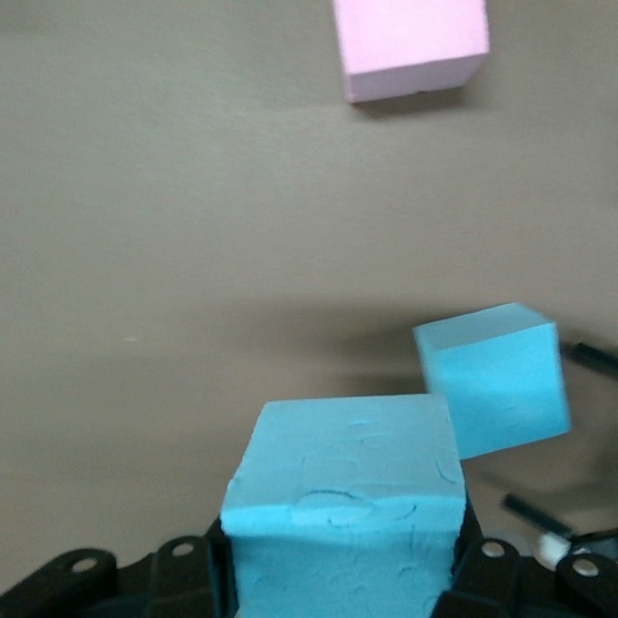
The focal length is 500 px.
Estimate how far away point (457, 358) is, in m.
0.242
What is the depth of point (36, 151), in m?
0.263
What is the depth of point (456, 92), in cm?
27.4
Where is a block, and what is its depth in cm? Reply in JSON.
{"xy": [343, 511], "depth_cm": 12.2}
